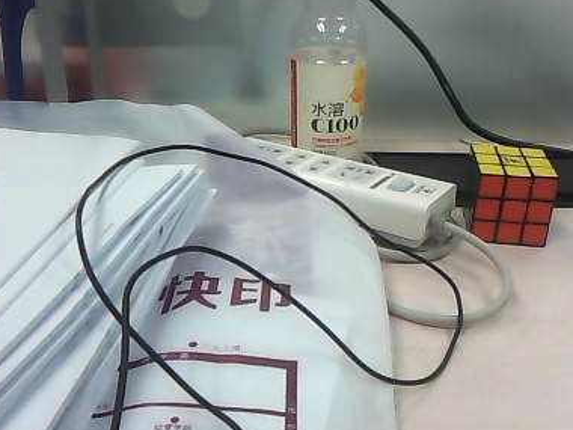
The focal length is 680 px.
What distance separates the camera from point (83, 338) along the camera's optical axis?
0.988ft

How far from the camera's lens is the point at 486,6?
2.091 ft

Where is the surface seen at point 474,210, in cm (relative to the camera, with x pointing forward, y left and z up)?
(50.0, -13.9, 0.3)

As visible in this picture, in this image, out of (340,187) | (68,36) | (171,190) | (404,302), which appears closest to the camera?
(171,190)

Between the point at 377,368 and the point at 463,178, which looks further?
the point at 463,178

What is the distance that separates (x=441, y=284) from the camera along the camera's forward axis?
18.10 inches

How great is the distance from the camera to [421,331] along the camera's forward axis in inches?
16.31

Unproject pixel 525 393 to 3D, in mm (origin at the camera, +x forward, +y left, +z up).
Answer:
(370, -131, -97)

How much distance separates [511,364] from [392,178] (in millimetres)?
171

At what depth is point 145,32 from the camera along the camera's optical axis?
0.637 metres

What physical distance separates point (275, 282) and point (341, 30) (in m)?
0.241

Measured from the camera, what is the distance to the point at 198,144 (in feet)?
1.632

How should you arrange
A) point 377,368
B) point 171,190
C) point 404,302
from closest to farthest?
point 377,368, point 171,190, point 404,302

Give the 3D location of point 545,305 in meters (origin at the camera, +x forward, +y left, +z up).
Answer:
(0.441, -0.170, -0.059)

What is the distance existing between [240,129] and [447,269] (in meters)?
0.294

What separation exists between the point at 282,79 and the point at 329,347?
1.211 ft

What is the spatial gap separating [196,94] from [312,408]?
41.7 cm

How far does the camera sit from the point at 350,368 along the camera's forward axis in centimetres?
35.1

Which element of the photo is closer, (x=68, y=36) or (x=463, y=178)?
(x=68, y=36)

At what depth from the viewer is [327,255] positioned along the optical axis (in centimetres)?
42.5

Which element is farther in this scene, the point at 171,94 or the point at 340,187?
the point at 171,94

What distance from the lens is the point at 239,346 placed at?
35.1cm

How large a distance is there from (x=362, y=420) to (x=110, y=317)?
0.127 m
